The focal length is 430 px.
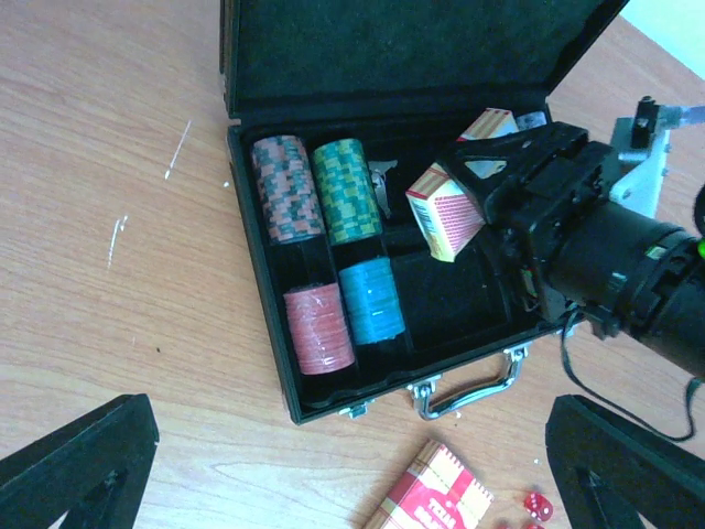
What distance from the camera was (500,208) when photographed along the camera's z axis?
235mm

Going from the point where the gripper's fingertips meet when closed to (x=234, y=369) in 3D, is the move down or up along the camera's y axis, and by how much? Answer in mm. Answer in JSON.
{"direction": "down", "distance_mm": 37}

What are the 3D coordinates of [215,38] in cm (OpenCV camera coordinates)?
(-10.1, -17.3, 32.4)

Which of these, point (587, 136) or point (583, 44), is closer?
point (587, 136)

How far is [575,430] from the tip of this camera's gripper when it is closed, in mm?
45

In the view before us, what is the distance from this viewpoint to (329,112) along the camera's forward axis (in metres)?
0.306

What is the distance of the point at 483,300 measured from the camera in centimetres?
37.2

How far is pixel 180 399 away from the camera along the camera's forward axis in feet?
0.930

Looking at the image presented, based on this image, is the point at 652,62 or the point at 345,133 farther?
the point at 652,62

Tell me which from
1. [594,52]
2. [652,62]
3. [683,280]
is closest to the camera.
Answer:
[683,280]

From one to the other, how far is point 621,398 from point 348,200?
1.151 ft

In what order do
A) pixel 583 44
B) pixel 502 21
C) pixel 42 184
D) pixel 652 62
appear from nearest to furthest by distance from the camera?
pixel 42 184 → pixel 502 21 → pixel 583 44 → pixel 652 62

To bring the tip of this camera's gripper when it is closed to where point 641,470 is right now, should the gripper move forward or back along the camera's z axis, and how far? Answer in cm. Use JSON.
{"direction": "back", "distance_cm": 3.0}

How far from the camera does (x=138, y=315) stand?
0.281 meters

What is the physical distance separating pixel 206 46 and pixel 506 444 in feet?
1.327

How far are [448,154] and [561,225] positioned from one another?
0.093 m

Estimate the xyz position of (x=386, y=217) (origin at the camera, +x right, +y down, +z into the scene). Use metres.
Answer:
(0.031, -0.040, 0.351)

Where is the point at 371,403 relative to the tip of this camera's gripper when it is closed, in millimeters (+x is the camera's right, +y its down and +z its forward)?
(17, 71, 237)

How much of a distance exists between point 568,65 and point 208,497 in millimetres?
438

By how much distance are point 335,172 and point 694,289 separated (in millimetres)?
211

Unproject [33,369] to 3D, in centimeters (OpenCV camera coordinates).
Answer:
(-18.9, 6.2, 25.6)

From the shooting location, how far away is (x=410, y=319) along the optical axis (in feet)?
1.131

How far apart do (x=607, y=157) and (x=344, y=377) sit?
8.24 inches

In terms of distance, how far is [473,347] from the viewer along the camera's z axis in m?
0.332

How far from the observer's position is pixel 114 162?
0.287 meters

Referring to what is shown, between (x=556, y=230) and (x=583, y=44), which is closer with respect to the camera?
(x=556, y=230)

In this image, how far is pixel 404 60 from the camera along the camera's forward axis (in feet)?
0.993
